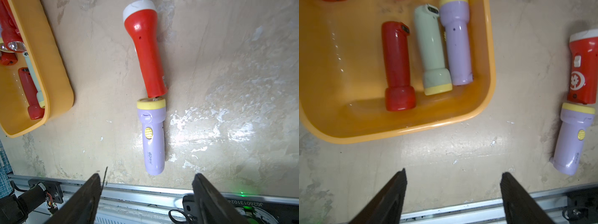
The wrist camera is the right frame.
[INFO] tool tip to the tray near (x=491, y=66) along axis (cm): 12.6
[INFO] end-effector offset to the red plastic flashlight near (x=397, y=66) (cm; use signs: + is right and down and forward): [-8.3, -3.9, 14.2]
[INFO] the tray near (x=491, y=66) lateral side: right
